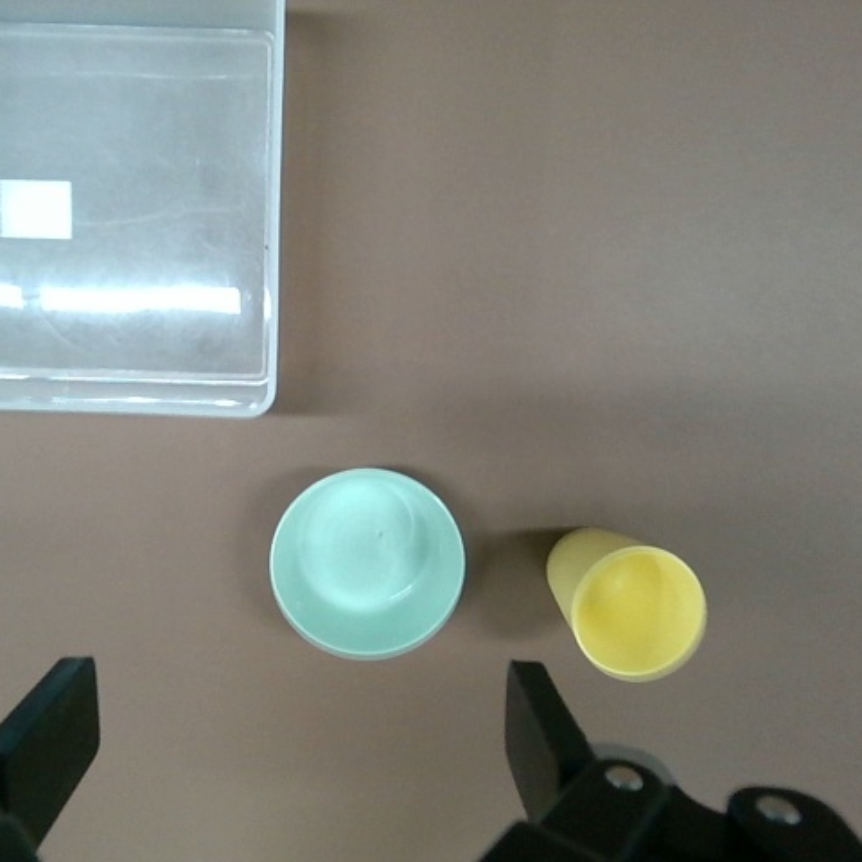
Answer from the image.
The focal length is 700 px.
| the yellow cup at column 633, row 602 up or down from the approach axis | down |
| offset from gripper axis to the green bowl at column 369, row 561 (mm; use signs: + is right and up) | (26, -44) |
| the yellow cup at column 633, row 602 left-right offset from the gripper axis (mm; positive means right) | 189 |
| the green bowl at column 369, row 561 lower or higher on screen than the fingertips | higher |
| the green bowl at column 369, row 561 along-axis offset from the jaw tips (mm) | 293 |
